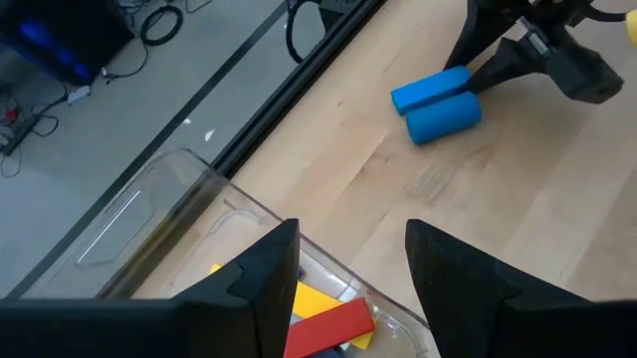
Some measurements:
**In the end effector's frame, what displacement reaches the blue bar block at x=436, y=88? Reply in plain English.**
0.102 metres right, 0.034 metres up and 0.232 metres forward from the fingertips.

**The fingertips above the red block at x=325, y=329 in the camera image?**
Yes.

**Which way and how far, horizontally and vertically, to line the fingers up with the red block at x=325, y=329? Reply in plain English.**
Approximately 0.007 metres left and 0.128 metres down.

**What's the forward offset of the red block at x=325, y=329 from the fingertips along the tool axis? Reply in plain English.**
Something like 0.089 metres.

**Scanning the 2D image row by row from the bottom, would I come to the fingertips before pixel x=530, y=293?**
No.

